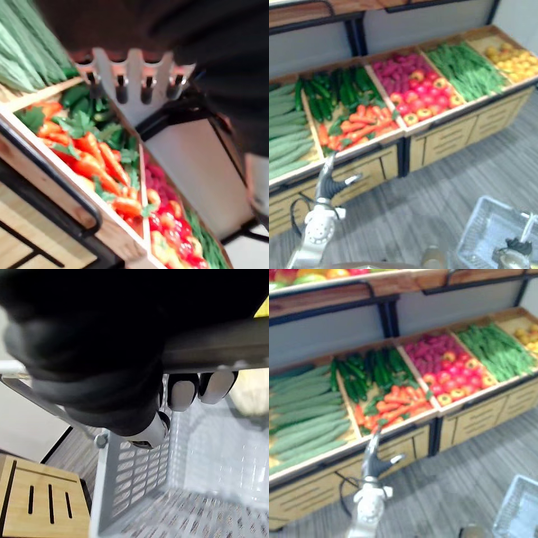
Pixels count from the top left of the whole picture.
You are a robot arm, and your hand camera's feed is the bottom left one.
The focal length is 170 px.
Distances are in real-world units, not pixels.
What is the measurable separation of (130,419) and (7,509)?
82.9 cm

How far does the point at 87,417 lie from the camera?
0.07 m

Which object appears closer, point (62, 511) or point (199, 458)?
point (199, 458)

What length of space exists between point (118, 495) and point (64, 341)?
202mm

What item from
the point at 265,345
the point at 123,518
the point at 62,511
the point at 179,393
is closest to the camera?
the point at 265,345

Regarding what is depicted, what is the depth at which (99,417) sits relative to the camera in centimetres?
7.0

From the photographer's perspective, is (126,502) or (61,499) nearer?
(126,502)

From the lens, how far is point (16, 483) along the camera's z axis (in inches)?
30.96

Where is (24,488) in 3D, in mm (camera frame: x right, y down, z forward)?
(-490, 383, 780)

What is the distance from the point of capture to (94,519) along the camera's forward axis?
185 mm

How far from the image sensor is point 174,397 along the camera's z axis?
94 millimetres

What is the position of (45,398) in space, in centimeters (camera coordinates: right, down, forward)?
(-3.3, -0.2, 6.6)

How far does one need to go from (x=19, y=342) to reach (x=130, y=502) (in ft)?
0.75

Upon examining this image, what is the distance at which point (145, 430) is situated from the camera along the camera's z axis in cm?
9.2

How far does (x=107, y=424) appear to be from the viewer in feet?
0.25

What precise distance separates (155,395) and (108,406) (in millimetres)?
23

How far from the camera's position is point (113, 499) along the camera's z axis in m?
0.20

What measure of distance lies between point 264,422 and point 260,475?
84mm

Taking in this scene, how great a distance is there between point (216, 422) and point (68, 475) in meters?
0.99

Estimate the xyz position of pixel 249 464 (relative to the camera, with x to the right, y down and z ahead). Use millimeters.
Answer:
(189, 101, 261)

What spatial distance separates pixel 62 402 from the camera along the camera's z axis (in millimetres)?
64

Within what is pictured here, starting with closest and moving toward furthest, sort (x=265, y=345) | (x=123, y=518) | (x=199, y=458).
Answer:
(x=265, y=345)
(x=123, y=518)
(x=199, y=458)

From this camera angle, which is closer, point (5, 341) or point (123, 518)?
point (5, 341)
